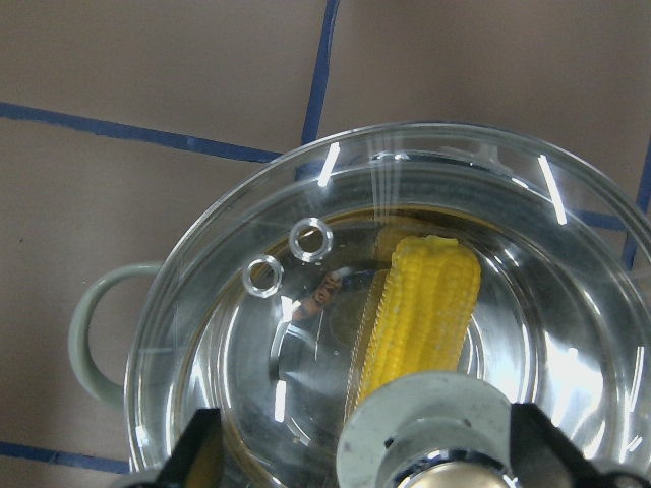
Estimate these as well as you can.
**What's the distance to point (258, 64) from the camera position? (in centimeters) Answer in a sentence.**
Relative to the camera, point (258, 64) sits at a depth of 32.3 cm.

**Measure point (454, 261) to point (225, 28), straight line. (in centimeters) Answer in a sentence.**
A string stretched from point (454, 261) to point (225, 28) would measure 22.0 cm.

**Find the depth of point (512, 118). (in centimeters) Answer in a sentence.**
The photo places point (512, 118) at a depth of 33.1 cm.

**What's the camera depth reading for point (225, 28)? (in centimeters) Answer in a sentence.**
The camera is separated from point (225, 28) by 32.0 cm.

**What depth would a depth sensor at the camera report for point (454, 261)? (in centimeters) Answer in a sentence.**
The distance between the camera and point (454, 261) comes out to 24.2 cm.

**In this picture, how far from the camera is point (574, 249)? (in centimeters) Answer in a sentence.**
The range from the camera to point (574, 249) is 22.0 cm.

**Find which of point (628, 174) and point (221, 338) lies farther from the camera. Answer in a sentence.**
Of point (628, 174) and point (221, 338), the more distant from the viewpoint is point (628, 174).

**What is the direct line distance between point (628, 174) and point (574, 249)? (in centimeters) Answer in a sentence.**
Taking depth into account, point (628, 174) and point (574, 249) are 16.2 cm apart.

